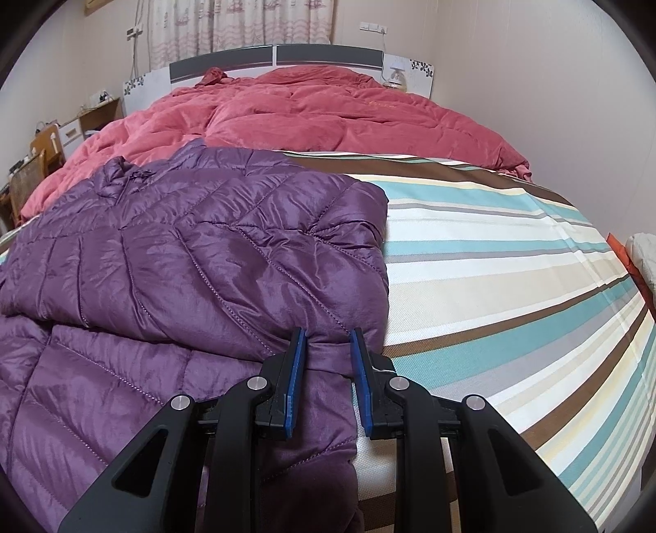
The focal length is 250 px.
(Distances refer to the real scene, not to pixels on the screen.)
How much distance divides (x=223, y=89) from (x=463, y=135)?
49.09 inches

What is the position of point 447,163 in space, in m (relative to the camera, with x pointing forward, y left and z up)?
(0.353, -0.194, 0.182)

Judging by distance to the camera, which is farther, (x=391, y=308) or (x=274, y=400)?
(x=391, y=308)

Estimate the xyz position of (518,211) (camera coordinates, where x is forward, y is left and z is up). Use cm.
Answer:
(28.2, -27.5, 9.2)

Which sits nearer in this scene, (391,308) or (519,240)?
(391,308)

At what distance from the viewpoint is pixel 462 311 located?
6.41 inches

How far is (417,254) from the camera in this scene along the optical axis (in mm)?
199

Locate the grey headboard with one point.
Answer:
(280, 59)

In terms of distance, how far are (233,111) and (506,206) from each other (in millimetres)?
652

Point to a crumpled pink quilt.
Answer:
(328, 110)

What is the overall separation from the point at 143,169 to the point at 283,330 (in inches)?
12.52

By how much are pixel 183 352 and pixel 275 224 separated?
9.6 cm

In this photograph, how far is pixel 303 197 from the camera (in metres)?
0.18

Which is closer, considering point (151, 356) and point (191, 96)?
point (151, 356)

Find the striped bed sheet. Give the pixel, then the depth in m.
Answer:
[492,266], 0.199 m

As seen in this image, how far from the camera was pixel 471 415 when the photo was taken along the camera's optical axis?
5.5cm

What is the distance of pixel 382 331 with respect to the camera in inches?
5.05

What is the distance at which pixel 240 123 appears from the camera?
18.16 inches

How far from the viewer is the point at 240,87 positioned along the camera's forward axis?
1.15 metres

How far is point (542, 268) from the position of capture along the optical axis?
206 mm
